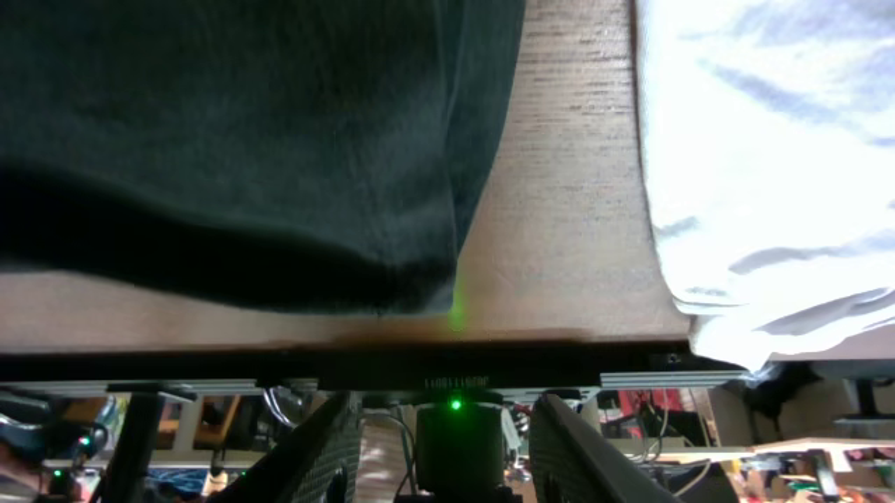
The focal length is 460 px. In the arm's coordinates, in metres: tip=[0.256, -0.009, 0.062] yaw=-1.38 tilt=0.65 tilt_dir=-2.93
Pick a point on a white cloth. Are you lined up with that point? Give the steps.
White cloth: at (765, 74)
Where the gripper would land if lowered vertically: (440, 203)
Offset right in the picture: about 0.066 m
Offset up in the picture: about 0.037 m
Picture right, in the arm's axes = (cos(yaw), sin(yaw)) = (cos(-1.38), sin(-1.38)) = (0.190, -0.982)
Picture up, in the arm's axes = (-sin(yaw), cos(yaw)) = (0.982, 0.190)
Move = offset right * picture right + offset up * picture up = 0.066 * (0.190, -0.982) + 0.037 * (0.982, 0.190) = (0.049, -0.058) m
Target = tip + move = (0.256, -0.009) + (0.049, -0.058) = (0.305, -0.067) m
Distance to move = sqrt(0.049^2 + (-0.058)^2) = 0.076 m
Lined up (within 0.02 m)? 0.076 >= 0.02, so no
